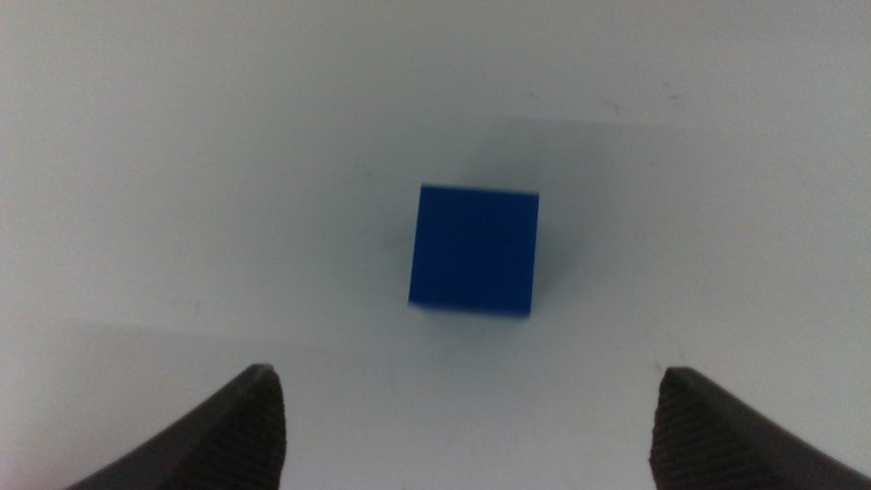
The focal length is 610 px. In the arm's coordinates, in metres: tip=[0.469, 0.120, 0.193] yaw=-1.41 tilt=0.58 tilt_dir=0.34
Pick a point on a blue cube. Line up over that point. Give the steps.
Blue cube: at (472, 264)
Where the gripper would land: (494, 390)
Offset right in the picture ≈ -0.007 m
Offset up in the picture ≈ 0.051 m
Picture right, in the arm's axes = (cos(yaw), sin(yaw)) = (cos(-1.41), sin(-1.41)) = (0.160, -0.987)
Picture up, in the arm's axes = (-sin(yaw), cos(yaw)) = (0.987, 0.160)
Move = offset right × picture right + offset up × picture up = -0.007 × (0.160, -0.987) + 0.051 × (0.987, 0.160) = (0.049, 0.015) m
New position = tip + move = (0.469, 0.120) + (0.049, 0.015) = (0.518, 0.135) m
Distance to move = √(0.049² + 0.015²) = 0.051 m
Lined up before moving (within 0.02 m)? 0.051 ≥ 0.02, so no
